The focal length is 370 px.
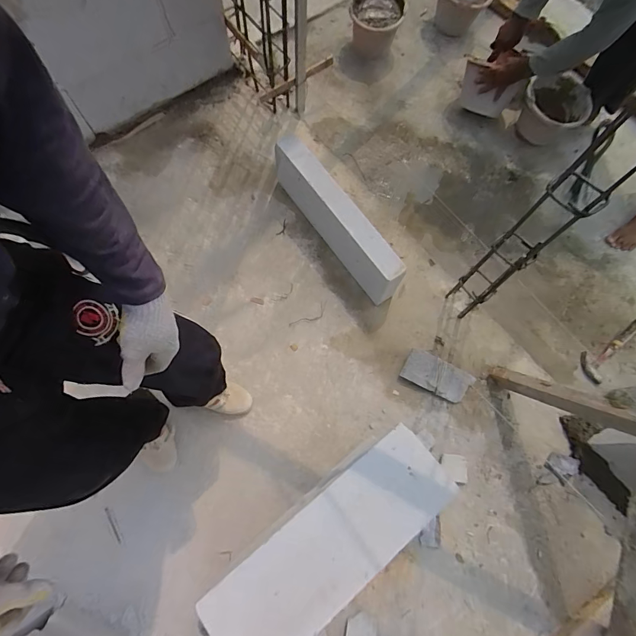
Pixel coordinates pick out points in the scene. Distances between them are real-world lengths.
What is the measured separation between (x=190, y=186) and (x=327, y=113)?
600 mm

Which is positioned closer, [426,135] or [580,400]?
[580,400]

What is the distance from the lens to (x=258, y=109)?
4.772ft

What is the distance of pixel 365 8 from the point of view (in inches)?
56.20

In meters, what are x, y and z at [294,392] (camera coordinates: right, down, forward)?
(-0.073, 0.226, 1.131)

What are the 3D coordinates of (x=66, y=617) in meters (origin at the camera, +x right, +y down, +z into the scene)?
(-0.593, 0.705, 0.881)

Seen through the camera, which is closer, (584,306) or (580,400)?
(580,400)

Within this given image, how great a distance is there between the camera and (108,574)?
929mm

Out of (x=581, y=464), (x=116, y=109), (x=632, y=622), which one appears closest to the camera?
(x=632, y=622)

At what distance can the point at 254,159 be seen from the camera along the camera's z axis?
1.391 metres

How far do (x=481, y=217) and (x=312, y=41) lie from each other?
1055 mm

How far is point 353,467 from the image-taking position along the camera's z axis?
2.846 ft

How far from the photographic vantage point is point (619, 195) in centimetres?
133.2

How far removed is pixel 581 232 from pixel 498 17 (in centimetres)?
91.1

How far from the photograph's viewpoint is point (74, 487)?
60.9cm

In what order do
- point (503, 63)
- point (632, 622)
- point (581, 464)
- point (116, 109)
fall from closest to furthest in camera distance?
point (632, 622) → point (581, 464) → point (503, 63) → point (116, 109)

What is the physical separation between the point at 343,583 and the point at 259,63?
1.707 meters

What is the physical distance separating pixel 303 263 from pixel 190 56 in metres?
0.913

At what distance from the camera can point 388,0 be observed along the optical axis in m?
1.409

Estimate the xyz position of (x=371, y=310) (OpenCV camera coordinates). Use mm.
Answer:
(172, -24, 1214)

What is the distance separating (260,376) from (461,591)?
30.86 inches

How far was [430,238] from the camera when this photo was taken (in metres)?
1.328

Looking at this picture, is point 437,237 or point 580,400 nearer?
point 580,400
